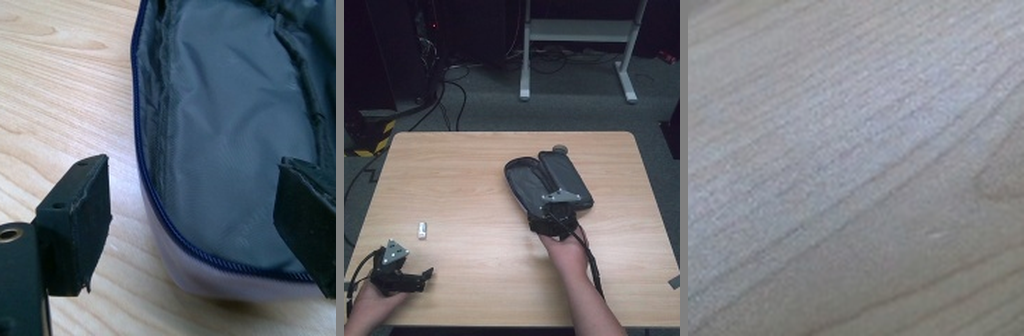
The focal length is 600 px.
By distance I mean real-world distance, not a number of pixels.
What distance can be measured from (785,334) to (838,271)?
0.013 m

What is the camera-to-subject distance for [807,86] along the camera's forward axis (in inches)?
4.53

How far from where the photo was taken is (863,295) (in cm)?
9.9

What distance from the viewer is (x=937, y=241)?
0.104 meters

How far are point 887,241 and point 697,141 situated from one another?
0.039 meters

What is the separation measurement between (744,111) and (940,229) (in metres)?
0.042

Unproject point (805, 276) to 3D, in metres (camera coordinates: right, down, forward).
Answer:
(-0.009, 0.018, 0.099)

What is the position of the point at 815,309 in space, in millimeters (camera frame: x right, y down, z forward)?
(-7, 23, 97)

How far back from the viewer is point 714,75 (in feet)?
0.374

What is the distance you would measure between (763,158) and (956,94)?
0.129ft

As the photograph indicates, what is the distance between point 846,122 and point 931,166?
1.8 cm

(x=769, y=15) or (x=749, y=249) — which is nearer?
(x=749, y=249)

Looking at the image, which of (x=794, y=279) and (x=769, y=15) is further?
(x=769, y=15)

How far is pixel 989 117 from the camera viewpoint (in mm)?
116

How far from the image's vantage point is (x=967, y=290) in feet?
0.332

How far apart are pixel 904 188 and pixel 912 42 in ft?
0.106

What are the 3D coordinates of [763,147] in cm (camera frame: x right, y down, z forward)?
(-1.7, -0.4, 10.9)

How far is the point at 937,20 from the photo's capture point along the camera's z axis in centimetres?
12.5

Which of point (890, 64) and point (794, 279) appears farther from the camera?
point (890, 64)

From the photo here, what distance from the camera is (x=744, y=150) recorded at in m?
0.108

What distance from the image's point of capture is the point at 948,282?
0.101 metres
